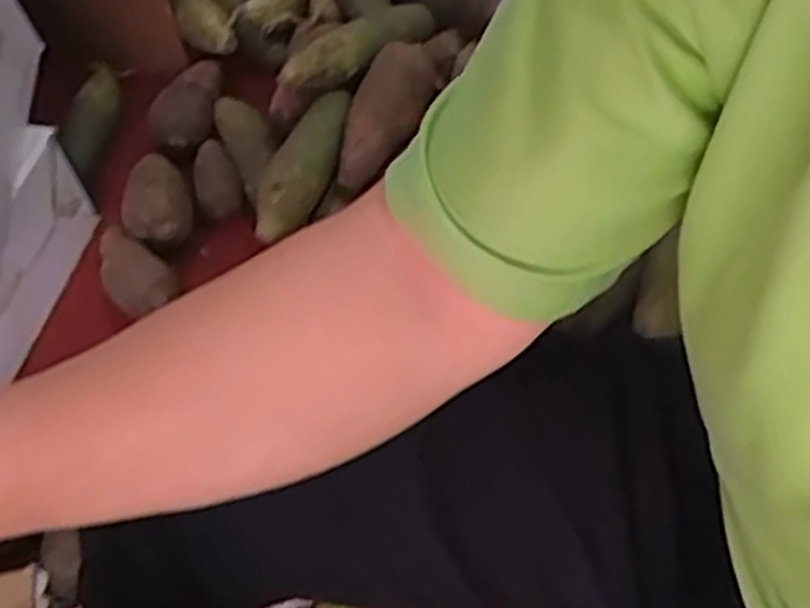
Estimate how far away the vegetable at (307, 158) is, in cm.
87.3
